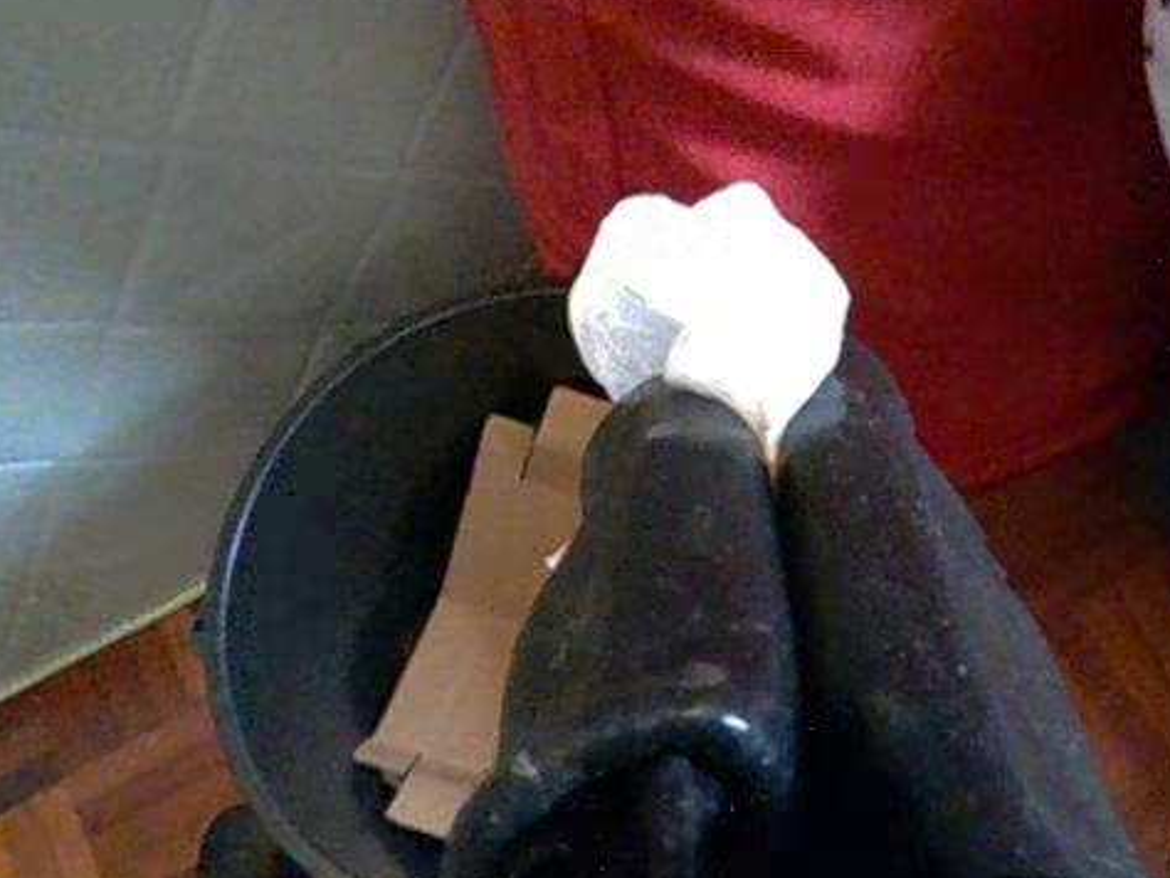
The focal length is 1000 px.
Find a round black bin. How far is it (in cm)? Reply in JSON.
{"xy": [275, 644], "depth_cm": 45.6}
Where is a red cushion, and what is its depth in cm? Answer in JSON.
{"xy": [857, 127], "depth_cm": 36.7}
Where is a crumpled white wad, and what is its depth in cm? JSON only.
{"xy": [709, 304], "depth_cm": 8.1}
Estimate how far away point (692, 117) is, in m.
0.342
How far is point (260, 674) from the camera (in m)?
0.444
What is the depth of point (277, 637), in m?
0.458
